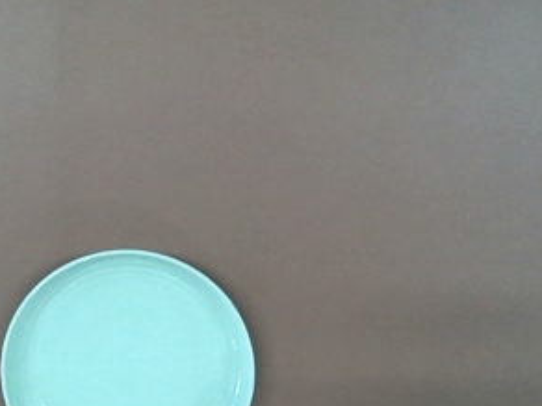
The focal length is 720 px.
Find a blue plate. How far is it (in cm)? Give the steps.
Pixel: (129, 358)
Edge pixels: (2, 371), (253, 371)
Span in pixels = 253 - 2 = 251 px
Real span ≈ 19.8 cm
Depth = focal length × real span / span in pixels = 720 × 19.8 / 251 = 56.8 cm
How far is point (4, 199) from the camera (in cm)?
56.7
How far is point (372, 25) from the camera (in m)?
0.544
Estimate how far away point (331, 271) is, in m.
0.574
